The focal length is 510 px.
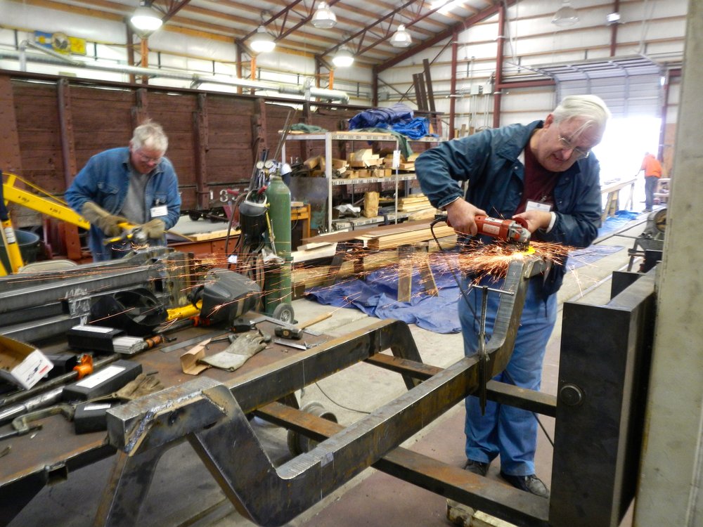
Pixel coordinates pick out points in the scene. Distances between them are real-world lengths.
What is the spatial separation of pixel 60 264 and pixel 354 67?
16474 millimetres

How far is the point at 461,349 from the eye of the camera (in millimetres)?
4492

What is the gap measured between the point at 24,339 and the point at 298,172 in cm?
585

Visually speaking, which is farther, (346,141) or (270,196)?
(346,141)

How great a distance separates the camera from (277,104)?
8922 mm

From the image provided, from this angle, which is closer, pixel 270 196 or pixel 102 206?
pixel 102 206

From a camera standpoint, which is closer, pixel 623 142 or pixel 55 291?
pixel 55 291

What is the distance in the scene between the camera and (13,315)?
2.11m

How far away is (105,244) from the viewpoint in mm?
3338

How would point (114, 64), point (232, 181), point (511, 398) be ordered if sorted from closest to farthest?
point (511, 398) < point (232, 181) < point (114, 64)

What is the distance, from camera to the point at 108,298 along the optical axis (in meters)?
2.27

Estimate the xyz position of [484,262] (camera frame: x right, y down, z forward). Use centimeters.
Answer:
(61, 0, 234)

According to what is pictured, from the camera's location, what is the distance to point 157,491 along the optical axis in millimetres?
2492

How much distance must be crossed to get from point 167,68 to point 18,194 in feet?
30.2

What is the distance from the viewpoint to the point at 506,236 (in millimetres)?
1998

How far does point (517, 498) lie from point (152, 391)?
4.15 feet

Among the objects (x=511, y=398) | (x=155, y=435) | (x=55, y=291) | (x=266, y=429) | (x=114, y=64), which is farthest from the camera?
(x=114, y=64)

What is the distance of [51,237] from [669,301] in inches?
257

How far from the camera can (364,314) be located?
5496 mm

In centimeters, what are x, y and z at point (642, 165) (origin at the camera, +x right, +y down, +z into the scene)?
(738, -248, 1299)

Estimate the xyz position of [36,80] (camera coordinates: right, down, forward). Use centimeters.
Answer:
(-375, -218, 610)

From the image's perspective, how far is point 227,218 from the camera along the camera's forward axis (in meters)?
7.39

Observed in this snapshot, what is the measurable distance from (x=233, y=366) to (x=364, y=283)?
13.9 feet
